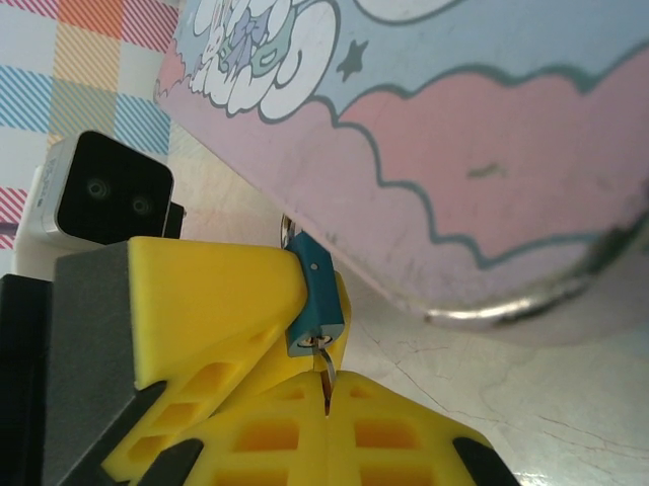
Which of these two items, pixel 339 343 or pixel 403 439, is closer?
pixel 403 439

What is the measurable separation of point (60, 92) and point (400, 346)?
674 millimetres

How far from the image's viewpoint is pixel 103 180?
14.6 centimetres

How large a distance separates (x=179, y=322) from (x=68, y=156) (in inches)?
3.73

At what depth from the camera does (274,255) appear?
0.309 ft

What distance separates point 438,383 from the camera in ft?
0.51

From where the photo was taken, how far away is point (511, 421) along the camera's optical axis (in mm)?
130

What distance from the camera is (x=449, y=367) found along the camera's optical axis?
0.498 feet

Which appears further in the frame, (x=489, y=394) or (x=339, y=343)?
(x=489, y=394)

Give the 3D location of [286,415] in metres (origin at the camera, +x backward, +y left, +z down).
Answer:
(-0.072, 0.006, 0.031)

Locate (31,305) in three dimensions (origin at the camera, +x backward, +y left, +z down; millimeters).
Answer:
(-113, 83, 17)

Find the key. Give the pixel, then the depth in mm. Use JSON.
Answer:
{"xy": [327, 374], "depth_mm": 88}

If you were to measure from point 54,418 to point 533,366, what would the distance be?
13.1 centimetres

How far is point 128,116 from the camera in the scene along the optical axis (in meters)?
0.66

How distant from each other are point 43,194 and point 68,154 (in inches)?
0.66

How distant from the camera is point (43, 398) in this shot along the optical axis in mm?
103

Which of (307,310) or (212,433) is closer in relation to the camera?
(212,433)

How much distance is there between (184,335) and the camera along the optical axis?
7.9 centimetres
